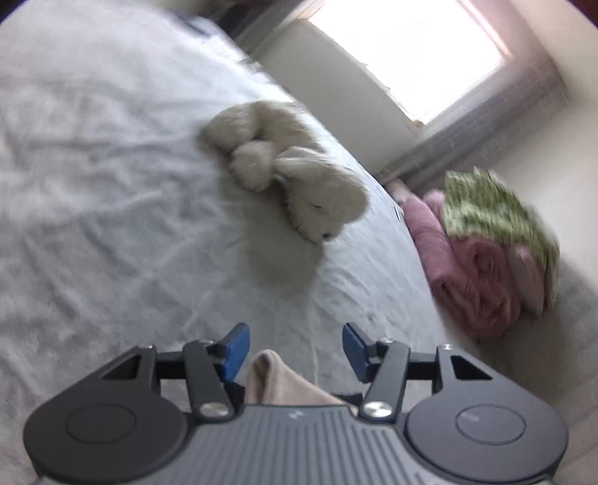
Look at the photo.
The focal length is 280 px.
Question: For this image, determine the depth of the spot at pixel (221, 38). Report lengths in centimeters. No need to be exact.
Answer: Close to 100 centimeters.

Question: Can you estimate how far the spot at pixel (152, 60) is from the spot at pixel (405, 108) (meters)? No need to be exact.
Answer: Somewhere around 2.19 meters.

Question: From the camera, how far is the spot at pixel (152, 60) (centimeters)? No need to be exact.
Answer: Its depth is about 39 centimeters.

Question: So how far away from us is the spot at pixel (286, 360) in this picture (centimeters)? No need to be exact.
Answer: About 24 centimeters from the camera.

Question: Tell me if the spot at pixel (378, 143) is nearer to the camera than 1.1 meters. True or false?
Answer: false

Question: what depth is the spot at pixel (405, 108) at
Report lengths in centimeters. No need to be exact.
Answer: Estimated at 198 centimeters.

